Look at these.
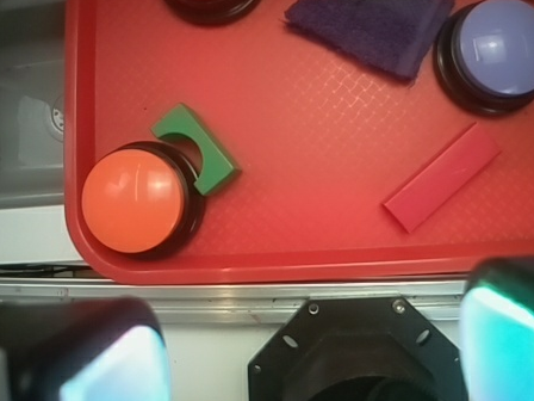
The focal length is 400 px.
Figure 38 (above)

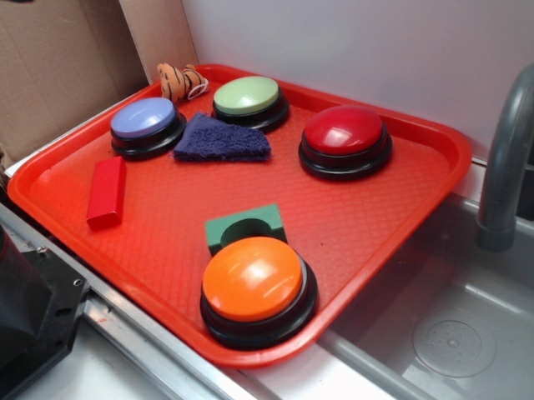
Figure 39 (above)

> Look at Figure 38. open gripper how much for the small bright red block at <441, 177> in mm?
30mm, roughly.
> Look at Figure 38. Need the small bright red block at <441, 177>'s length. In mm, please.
I'd say 94mm.
